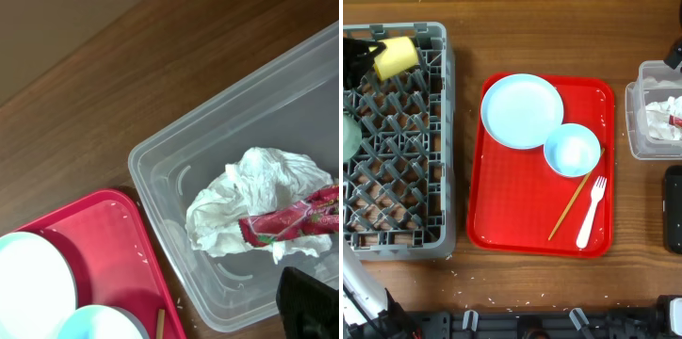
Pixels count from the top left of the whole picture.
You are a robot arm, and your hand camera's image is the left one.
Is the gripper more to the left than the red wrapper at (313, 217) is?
Yes.
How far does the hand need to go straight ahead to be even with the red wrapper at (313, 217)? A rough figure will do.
18 cm.
